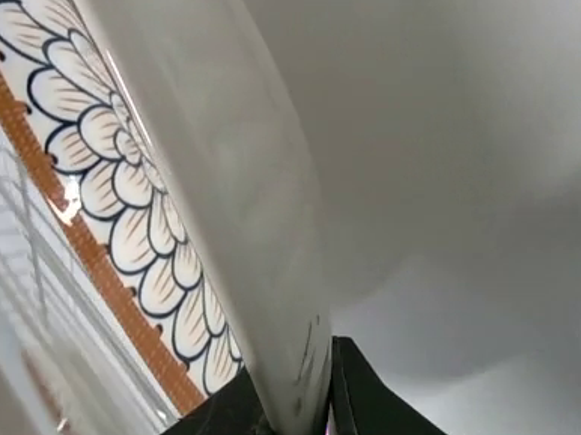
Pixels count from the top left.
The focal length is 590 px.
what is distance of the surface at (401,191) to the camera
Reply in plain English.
From the viewpoint of this photo, the surface at (401,191) is 6.6 inches away.
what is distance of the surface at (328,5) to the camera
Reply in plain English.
From the viewpoint of this photo, the surface at (328,5) is 6.3 inches away.
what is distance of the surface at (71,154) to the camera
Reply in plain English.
From the viewpoint of this photo, the surface at (71,154) is 8.2 inches away.
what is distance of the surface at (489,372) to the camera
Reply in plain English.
From the viewpoint of this photo, the surface at (489,372) is 6.6 inches away.
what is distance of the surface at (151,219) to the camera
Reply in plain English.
From the viewpoint of this photo, the surface at (151,219) is 8.4 inches away.
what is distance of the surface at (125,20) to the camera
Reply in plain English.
From the viewpoint of this photo, the surface at (125,20) is 3.3 inches away.
